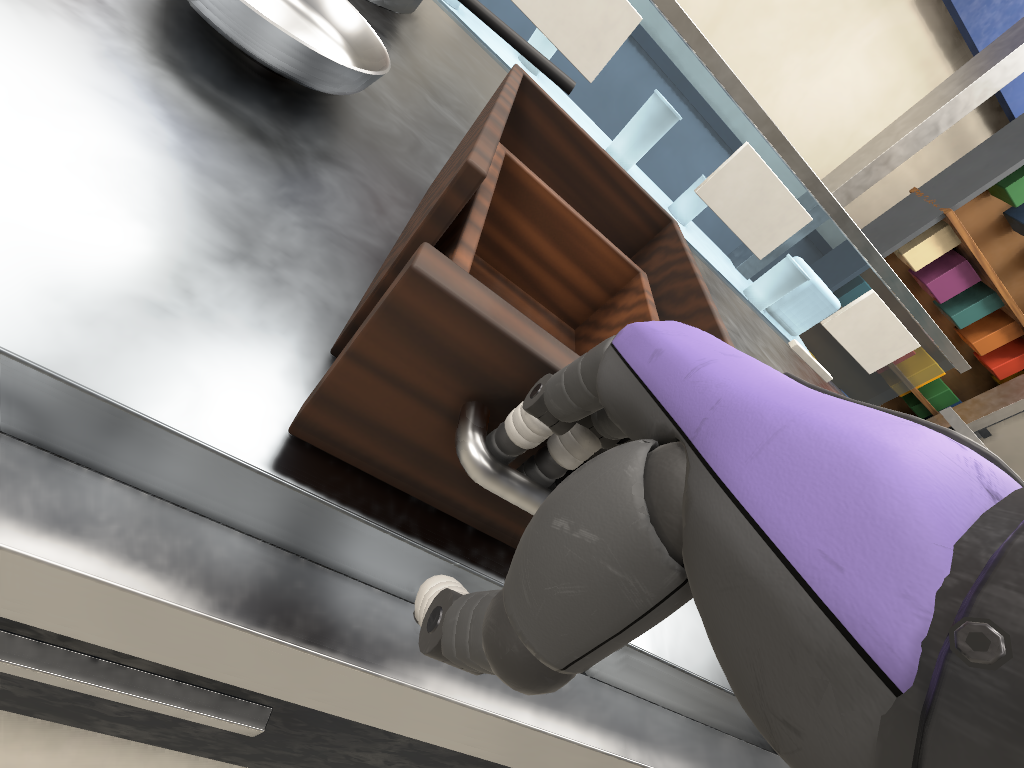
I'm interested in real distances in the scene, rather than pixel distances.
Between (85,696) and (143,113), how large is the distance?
0.62 meters

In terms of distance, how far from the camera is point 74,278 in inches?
7.71

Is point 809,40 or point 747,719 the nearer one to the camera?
point 747,719

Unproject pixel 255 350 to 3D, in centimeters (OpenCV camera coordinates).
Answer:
(-12.3, -1.6, 23.2)

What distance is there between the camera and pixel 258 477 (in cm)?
20.2

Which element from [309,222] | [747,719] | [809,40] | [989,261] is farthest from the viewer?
[989,261]

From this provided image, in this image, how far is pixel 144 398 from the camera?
0.19 metres

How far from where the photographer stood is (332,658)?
22.4cm

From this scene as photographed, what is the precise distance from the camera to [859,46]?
2.47m

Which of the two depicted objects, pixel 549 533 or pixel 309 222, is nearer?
pixel 549 533

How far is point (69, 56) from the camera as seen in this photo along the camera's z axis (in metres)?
0.26

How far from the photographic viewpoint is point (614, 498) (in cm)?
8.1

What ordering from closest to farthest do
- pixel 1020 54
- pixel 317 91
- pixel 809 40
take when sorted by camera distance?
1. pixel 317 91
2. pixel 1020 54
3. pixel 809 40

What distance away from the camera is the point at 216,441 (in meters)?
0.20

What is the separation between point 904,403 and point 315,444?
4241 millimetres

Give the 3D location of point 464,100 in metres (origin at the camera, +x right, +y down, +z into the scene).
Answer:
(-0.069, -0.411, 0.700)

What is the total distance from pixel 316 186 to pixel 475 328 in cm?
24.2

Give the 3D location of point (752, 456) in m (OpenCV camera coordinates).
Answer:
(0.033, 0.010, 0.066)

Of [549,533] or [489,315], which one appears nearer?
[549,533]

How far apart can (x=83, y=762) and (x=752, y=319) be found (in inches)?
60.01

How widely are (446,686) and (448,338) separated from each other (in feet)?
0.62

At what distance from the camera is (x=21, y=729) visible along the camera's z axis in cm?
66.1

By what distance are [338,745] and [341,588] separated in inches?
19.75
